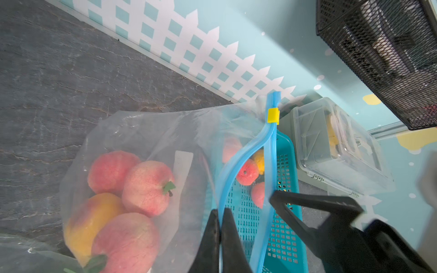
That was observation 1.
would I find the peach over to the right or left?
left

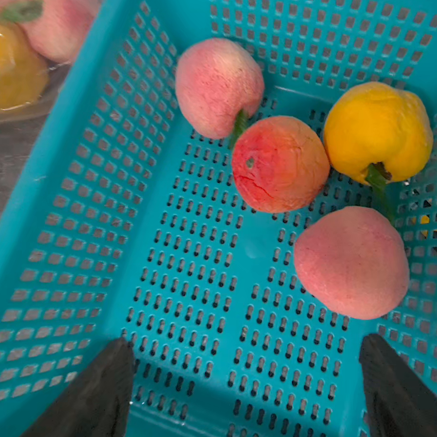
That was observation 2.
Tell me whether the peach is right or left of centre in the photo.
right

